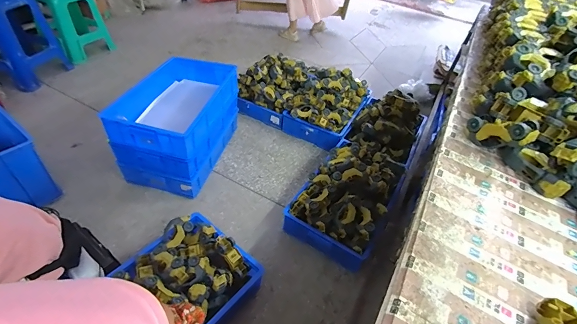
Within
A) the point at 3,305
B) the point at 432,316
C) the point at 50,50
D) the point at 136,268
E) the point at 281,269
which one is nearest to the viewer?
the point at 3,305

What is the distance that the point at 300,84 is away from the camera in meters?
2.117

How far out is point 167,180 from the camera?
1.465m

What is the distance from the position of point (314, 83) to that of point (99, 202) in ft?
4.385

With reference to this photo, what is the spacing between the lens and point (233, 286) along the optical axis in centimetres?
111.3

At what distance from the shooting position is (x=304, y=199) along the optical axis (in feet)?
4.422

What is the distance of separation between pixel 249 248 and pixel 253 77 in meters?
1.110

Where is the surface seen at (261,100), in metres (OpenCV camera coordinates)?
(-0.173, -0.391, 1.939)

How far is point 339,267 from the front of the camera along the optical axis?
52.86 inches

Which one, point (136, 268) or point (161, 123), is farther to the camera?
point (161, 123)

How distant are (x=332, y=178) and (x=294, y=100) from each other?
715 mm

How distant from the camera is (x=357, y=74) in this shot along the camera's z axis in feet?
8.481

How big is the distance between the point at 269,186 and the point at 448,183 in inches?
39.97

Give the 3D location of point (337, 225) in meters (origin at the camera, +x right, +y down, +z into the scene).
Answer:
(0.197, 0.257, 1.237)

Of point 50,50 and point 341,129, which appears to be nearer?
point 341,129

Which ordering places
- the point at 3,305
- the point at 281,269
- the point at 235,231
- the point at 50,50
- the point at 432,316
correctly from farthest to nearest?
the point at 50,50, the point at 235,231, the point at 281,269, the point at 432,316, the point at 3,305

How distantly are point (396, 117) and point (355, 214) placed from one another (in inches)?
29.63

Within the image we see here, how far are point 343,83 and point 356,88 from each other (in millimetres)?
97

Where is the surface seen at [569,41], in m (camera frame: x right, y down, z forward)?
(0.899, -0.386, 0.981)

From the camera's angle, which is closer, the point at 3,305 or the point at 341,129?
the point at 3,305

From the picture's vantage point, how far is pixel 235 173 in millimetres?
1664

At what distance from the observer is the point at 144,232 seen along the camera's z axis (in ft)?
4.498

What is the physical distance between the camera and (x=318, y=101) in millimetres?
1840
